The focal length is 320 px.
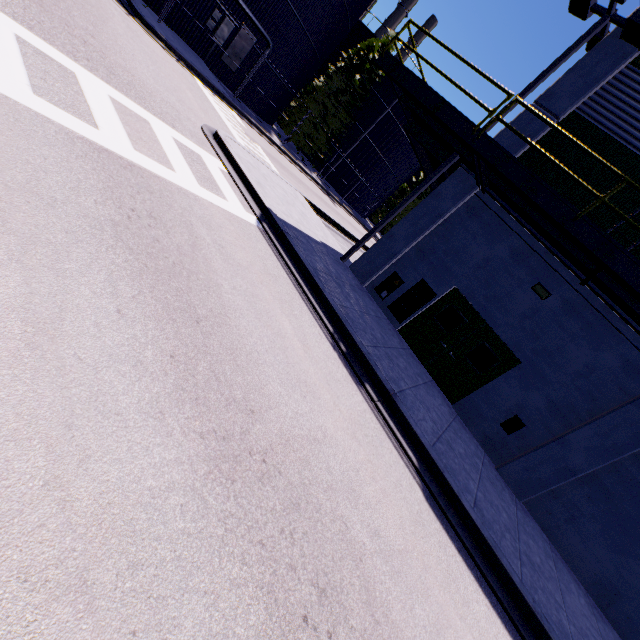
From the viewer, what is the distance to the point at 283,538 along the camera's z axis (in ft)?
9.54

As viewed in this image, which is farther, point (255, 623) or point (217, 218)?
point (217, 218)

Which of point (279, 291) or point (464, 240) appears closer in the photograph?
point (279, 291)

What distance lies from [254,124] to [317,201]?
5.81 meters

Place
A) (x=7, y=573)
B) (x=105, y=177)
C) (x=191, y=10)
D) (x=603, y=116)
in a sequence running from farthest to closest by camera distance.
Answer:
(x=191, y=10) > (x=603, y=116) > (x=105, y=177) > (x=7, y=573)

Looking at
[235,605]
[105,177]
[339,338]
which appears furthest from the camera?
[339,338]

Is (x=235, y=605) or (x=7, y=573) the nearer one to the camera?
(x=7, y=573)

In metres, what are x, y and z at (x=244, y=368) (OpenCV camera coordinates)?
(-0.95, 0.61, 4.05)

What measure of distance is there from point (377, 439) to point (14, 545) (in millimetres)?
4708

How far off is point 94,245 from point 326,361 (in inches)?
155

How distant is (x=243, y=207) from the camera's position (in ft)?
26.7

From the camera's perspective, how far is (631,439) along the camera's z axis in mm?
7832

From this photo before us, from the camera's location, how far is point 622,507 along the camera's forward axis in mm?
7953

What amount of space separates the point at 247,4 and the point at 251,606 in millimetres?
26434

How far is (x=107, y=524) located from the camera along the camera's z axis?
79.8 inches

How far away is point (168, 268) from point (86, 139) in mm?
2502

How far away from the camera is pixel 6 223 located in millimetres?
2852

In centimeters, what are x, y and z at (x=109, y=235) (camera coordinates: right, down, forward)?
(-247, -99, 375)

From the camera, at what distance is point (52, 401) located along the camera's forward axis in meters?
2.23

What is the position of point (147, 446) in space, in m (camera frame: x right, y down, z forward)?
(-1.36, 1.00, 2.53)

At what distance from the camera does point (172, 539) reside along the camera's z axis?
88.4 inches

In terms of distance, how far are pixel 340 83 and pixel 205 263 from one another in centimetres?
2925

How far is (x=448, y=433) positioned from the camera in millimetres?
7949
